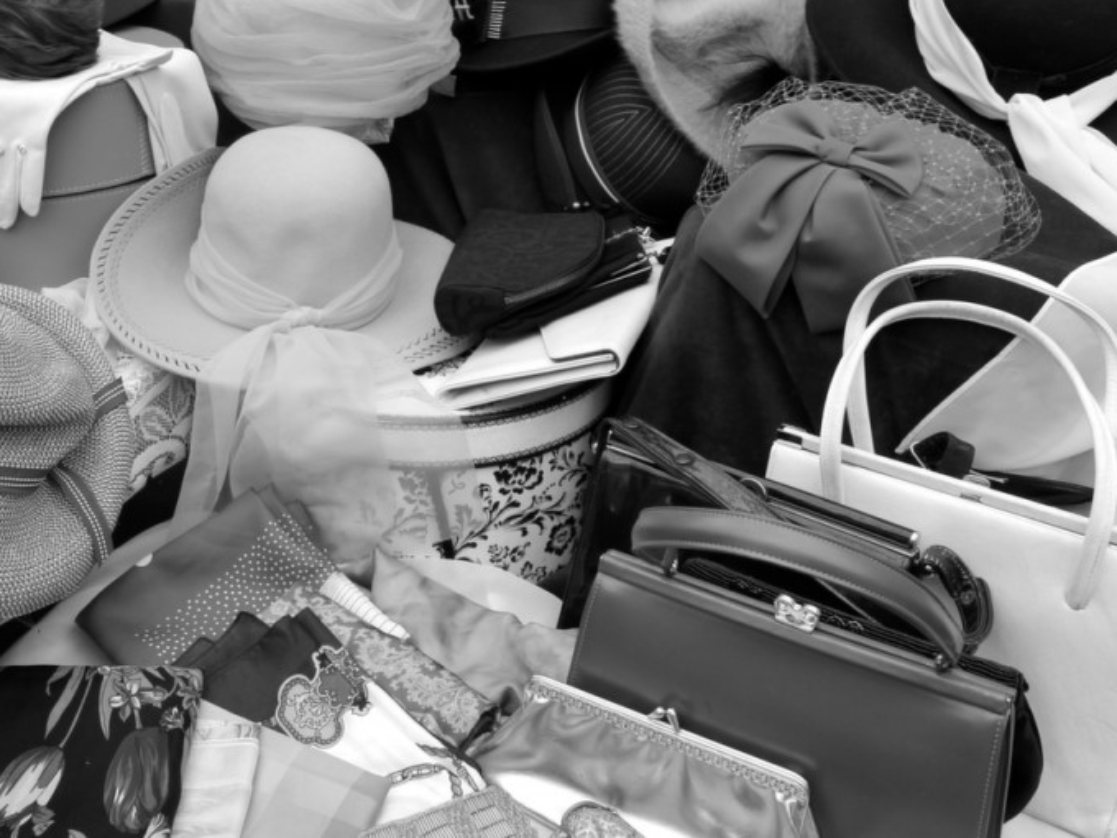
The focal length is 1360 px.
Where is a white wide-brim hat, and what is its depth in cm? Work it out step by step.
Location: (193, 331)
Edges: (92, 263), (472, 337)
Apparent span = √((472 - 92)² + (337 - 263)²) = 387 px
Real span ≈ 34.5 cm
Distance = focal length · real span / apparent span = 1360 · 34.5 / 387 = 121.2 cm
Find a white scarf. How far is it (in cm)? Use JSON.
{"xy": [1058, 120], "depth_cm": 110.1}
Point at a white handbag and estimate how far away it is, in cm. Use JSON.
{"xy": [1029, 557], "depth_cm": 87.1}
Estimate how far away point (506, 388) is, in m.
1.10
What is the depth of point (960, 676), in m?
0.80
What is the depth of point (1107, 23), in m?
1.08
